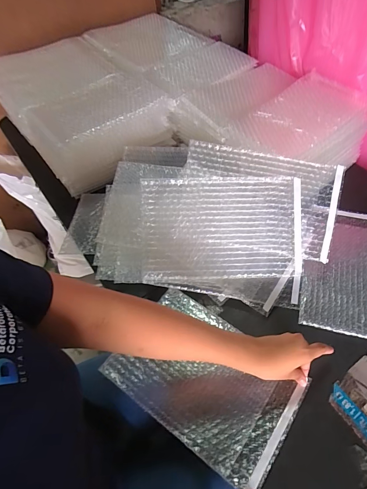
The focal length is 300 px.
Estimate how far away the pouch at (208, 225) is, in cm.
55.0
